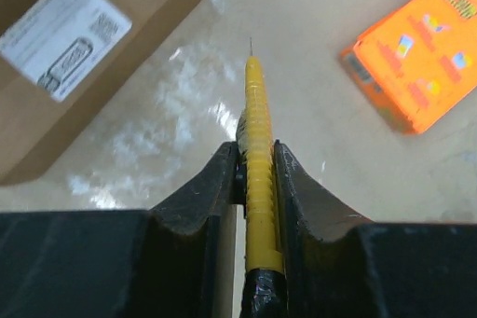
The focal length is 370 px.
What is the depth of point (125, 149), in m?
0.333
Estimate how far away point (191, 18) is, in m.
0.354
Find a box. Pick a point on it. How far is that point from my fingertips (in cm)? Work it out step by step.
Where the fingertips would meet: pixel (255, 150), depth ≈ 14.9 cm
Box: pixel (424, 56), depth ≈ 34.2 cm
Ahead = object depth - fingertip depth = 34.2 - 14.9 = 19.3 cm
Right of the fingertips ≈ 15.6 cm
Down from the fingertips ≈ -6.5 cm
Distance = √(ahead² + right² + down²) = √(19.3² + 15.6² + (-6.5)²) = 25.7 cm
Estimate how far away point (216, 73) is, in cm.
35.3
